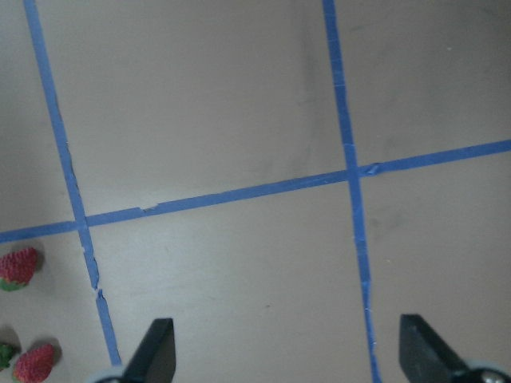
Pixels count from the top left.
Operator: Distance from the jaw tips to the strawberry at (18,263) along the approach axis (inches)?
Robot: 6 inches
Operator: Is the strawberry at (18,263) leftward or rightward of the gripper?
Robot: left
